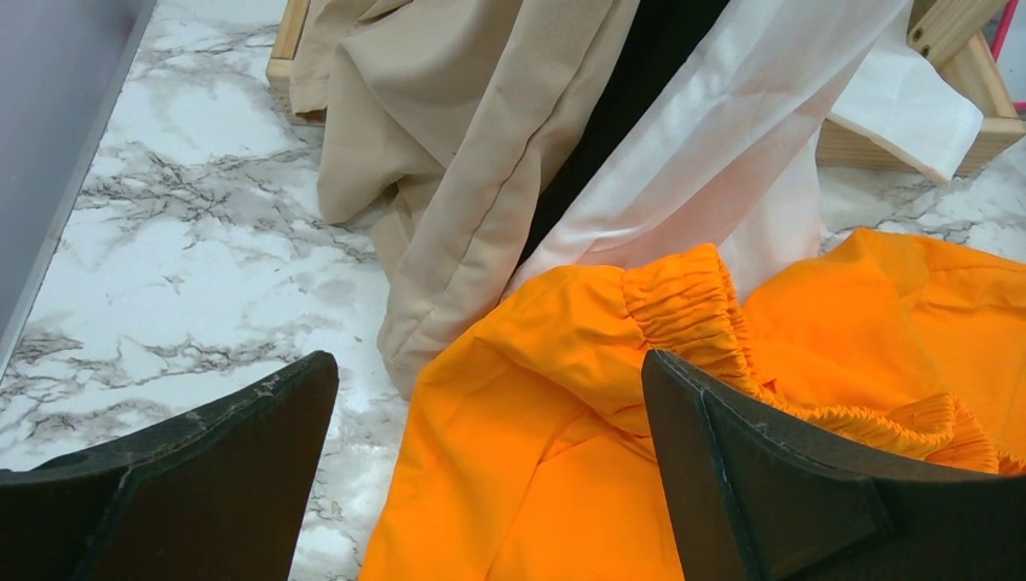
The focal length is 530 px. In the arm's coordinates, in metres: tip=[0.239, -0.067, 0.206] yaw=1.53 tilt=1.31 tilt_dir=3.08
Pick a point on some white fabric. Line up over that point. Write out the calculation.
White fabric: pixel (707, 176)
Going straight down, the gripper lands at: (488, 445)
Gap right in the picture ≈ 0.088 m
Gap up in the picture ≈ 0.091 m
Picture right, in the arm's axes = (cos(yaw), sin(yaw)) = (cos(1.53), sin(1.53)) = (0.041, 0.999)
Picture up, in the arm's axes = (-sin(yaw), cos(yaw)) = (-0.999, 0.041)
Move = gap right · picture right + gap up · picture up = 0.088 · (0.041, 0.999) + 0.091 · (-0.999, 0.041) = (-0.087, 0.092) m
Target = tip + move = (0.239, -0.067) + (-0.087, 0.092) = (0.152, 0.025) m
Distance to move = √((-0.087)² + 0.092²) = 0.127 m
Lined up to begin with (within 0.02 m)? 0.127 ≥ 0.02, so no
